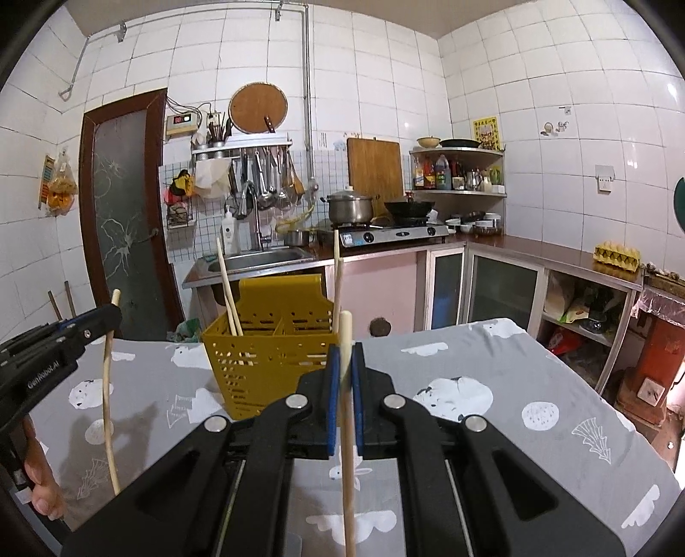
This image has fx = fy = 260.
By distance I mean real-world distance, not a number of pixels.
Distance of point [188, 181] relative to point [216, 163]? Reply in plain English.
Straight-line distance, point [216, 163] to point [188, 181]: 7 inches.
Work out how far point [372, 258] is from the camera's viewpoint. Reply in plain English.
The estimated depth of point [372, 258] from the camera is 51 inches.
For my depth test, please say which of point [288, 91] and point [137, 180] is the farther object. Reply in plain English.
From the camera's viewpoint, the farther of point [288, 91] and point [137, 180] is point [288, 91].
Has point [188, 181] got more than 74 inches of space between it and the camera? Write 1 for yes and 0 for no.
0
